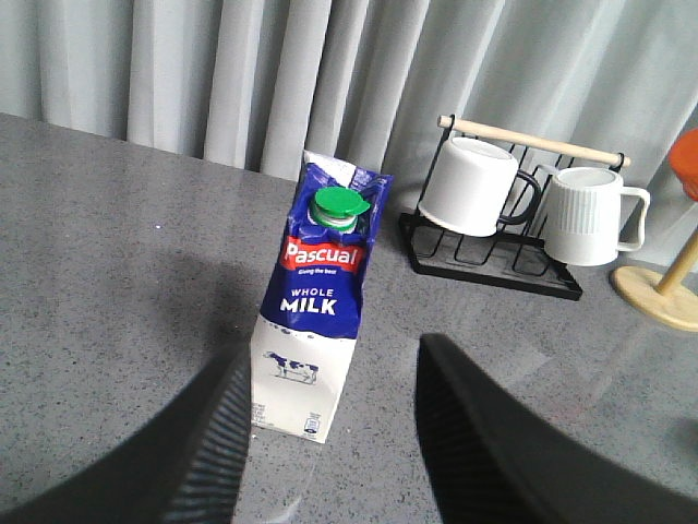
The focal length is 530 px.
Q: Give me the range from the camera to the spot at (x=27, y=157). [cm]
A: around 63.8 centimetres
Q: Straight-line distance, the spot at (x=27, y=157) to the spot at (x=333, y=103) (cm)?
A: around 37.8 centimetres
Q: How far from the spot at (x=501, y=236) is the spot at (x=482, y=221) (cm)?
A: around 17.6 centimetres
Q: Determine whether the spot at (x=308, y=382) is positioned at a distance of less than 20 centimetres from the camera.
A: no
